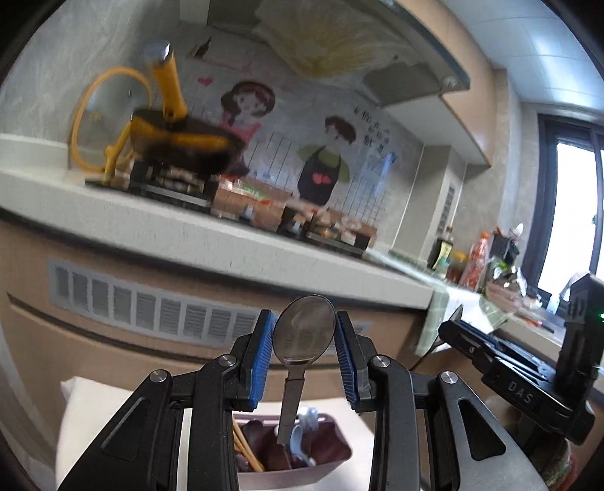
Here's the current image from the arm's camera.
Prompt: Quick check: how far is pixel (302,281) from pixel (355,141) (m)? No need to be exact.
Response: 0.85 meters

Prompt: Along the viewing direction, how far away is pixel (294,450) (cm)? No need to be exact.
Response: 23 centimeters

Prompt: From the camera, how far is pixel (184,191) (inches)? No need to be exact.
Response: 19 inches

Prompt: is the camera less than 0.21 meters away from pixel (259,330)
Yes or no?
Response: Yes

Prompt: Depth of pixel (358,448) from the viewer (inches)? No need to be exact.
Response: 13 inches

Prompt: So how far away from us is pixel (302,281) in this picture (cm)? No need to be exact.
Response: 32 centimeters

